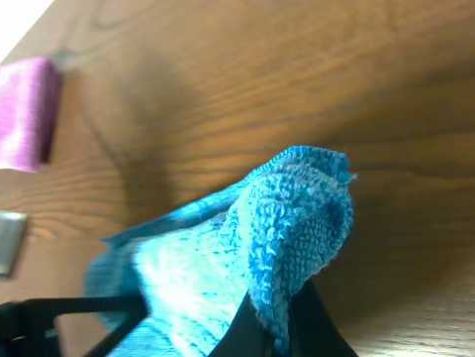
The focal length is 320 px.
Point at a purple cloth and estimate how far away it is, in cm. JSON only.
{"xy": [15, 107], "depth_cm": 40.6}
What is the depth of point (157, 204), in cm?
27.2
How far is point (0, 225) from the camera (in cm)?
20.8
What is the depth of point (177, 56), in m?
0.273
